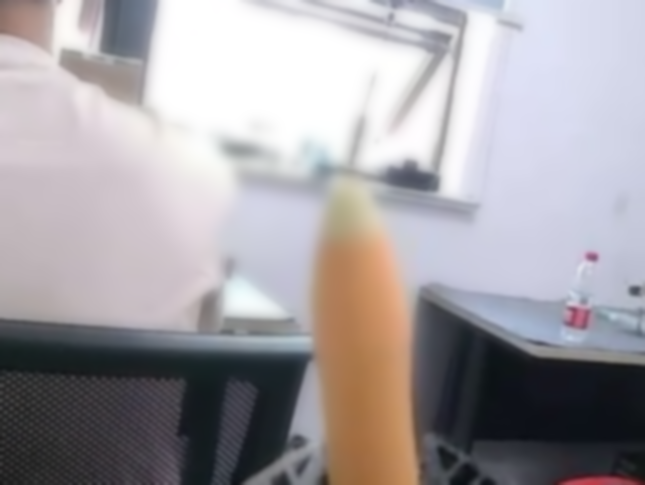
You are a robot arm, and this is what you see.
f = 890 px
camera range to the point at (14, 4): 0.7 m.
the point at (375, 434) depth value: 0.1 m.
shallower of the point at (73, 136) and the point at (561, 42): The point at (73, 136).
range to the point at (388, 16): 2.5 m.
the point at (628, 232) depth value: 2.9 m.
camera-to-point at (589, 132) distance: 2.8 m.
